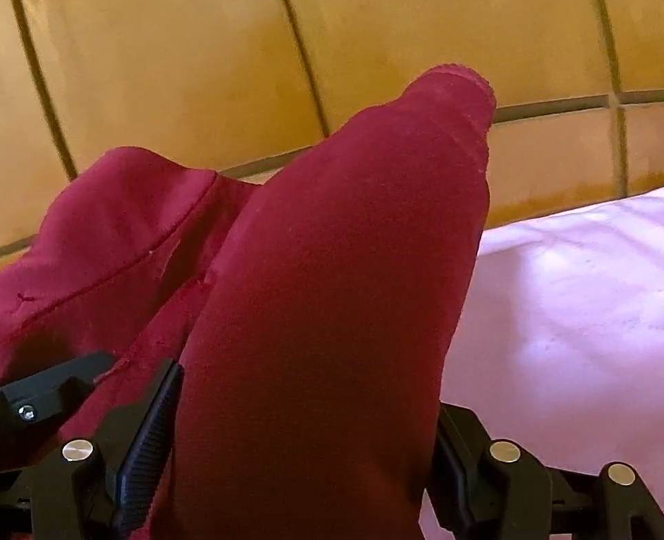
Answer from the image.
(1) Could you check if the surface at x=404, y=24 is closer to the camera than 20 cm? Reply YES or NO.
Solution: NO.
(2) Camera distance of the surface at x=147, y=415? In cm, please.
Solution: 8.6 cm.
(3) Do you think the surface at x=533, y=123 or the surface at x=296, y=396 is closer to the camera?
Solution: That's the surface at x=296, y=396.
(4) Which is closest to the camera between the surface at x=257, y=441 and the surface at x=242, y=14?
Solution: The surface at x=257, y=441 is nearer.
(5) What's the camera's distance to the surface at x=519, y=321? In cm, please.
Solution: 32.9 cm from the camera.
